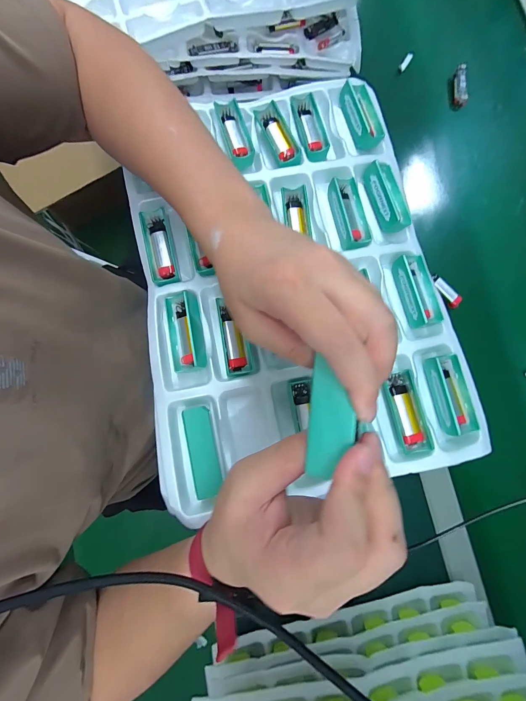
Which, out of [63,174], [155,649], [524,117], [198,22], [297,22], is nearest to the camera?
[155,649]

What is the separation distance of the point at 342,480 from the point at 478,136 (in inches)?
27.09

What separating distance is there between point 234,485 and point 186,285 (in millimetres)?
211

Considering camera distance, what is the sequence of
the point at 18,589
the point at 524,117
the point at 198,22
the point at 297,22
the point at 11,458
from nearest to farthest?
the point at 11,458 → the point at 18,589 → the point at 198,22 → the point at 297,22 → the point at 524,117

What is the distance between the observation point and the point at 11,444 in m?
0.20

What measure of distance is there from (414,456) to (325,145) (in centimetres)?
35.3

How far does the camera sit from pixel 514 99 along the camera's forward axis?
547 millimetres

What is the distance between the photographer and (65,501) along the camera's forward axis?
244mm

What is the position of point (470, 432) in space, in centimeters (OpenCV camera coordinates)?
(21.0, 8.2, 31.3)

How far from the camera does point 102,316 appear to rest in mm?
288

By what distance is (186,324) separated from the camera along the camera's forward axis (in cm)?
31.1

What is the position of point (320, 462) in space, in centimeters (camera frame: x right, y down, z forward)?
(3.0, 5.7, 16.0)

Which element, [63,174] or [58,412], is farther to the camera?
[63,174]

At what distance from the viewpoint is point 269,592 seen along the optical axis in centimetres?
14.7

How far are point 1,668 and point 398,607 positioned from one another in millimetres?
383

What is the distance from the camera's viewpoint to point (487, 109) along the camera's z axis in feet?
1.78

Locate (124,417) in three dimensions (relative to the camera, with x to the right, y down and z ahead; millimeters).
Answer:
(-152, 72, 339)

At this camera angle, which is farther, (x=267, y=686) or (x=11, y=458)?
(x=267, y=686)

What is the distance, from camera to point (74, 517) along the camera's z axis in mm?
257

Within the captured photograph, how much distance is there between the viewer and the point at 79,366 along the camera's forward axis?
0.839 feet

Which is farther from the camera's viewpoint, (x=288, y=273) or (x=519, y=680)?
(x=519, y=680)

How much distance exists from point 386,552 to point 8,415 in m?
0.23

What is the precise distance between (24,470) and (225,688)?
0.29 m
